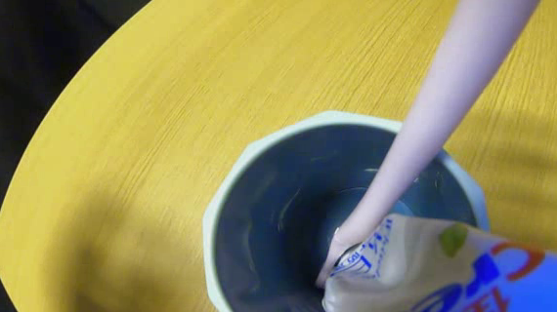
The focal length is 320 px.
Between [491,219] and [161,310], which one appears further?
[161,310]

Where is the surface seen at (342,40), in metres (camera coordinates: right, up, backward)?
(0.057, 0.132, -0.291)

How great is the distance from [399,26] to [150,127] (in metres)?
0.282

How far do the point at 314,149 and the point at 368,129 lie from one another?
2.1cm

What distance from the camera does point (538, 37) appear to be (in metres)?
0.227

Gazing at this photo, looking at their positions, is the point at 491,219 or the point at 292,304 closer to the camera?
the point at 292,304

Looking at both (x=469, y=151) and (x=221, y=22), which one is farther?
(x=221, y=22)

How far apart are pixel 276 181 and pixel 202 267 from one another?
0.543ft

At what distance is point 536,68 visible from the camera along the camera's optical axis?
0.694ft

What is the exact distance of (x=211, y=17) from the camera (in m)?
0.396

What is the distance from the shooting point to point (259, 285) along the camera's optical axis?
0.092 m

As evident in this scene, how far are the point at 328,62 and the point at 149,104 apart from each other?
0.680ft

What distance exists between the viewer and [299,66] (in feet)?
0.949

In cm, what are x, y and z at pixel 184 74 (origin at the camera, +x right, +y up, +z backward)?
(-11.3, 10.7, -34.6)

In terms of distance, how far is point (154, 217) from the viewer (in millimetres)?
267

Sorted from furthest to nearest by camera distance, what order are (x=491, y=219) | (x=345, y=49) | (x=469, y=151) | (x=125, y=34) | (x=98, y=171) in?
1. (x=125, y=34)
2. (x=98, y=171)
3. (x=345, y=49)
4. (x=469, y=151)
5. (x=491, y=219)

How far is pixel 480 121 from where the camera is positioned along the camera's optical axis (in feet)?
0.682

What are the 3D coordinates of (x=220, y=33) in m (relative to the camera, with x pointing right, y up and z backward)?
(-0.080, 0.173, -0.364)

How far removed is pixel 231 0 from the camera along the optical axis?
0.405m

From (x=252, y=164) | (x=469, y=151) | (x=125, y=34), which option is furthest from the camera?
(x=125, y=34)

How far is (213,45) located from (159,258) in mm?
270

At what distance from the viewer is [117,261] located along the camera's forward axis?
264mm
